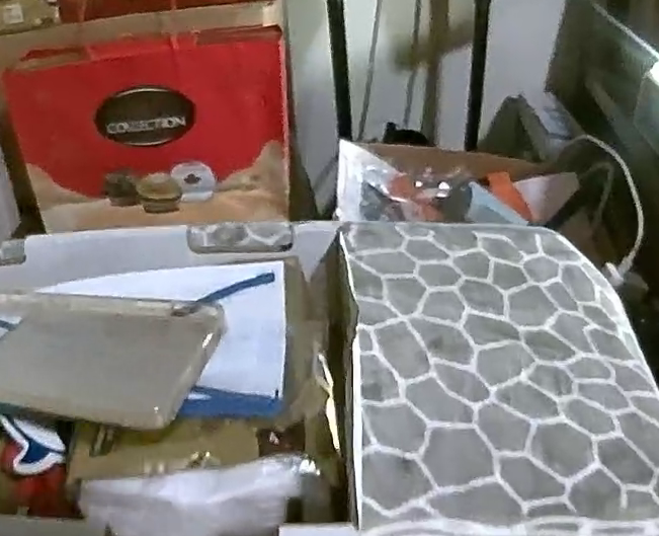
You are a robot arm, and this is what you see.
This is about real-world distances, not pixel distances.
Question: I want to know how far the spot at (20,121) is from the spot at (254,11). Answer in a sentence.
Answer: The actual distance between the spot at (20,121) and the spot at (254,11) is close to 12.2 inches.

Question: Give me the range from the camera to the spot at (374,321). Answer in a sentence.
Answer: Along the camera's viewing axis, the spot at (374,321) is 13.9 inches out.

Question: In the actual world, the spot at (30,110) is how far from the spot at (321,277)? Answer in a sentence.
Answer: distance from the spot at (30,110) to the spot at (321,277) is roughly 21.0 inches

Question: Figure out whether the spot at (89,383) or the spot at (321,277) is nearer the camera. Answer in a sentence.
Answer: Weighing the spot at (321,277) against the spot at (89,383) for camera distance, the nearer is the spot at (89,383).

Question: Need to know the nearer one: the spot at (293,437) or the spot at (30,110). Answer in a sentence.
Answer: Between the spot at (293,437) and the spot at (30,110), the lens is nearest to the spot at (293,437).

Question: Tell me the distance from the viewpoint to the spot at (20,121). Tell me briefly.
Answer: The depth at the spot at (20,121) is 26.3 inches.

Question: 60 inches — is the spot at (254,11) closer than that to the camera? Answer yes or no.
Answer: yes

